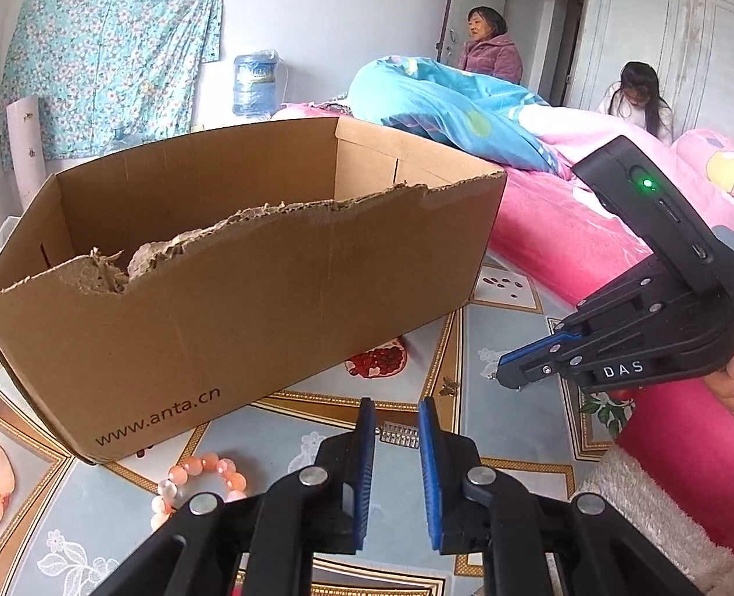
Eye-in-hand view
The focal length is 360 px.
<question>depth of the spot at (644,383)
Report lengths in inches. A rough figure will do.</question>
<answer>around 4 inches</answer>
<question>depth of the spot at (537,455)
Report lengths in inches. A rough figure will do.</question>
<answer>around 7 inches</answer>
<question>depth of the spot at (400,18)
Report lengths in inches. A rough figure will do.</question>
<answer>around 74 inches</answer>
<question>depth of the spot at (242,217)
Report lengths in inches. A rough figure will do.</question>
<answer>around 5 inches</answer>
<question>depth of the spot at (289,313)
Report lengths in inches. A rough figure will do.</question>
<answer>around 7 inches</answer>
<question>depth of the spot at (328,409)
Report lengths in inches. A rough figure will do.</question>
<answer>around 8 inches</answer>
